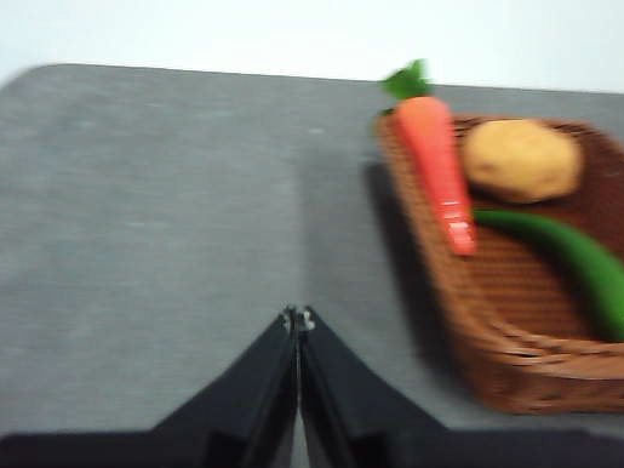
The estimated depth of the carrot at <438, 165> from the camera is 0.401m.
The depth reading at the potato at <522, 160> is 0.424m.
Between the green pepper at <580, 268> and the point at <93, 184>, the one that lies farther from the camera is the point at <93, 184>.
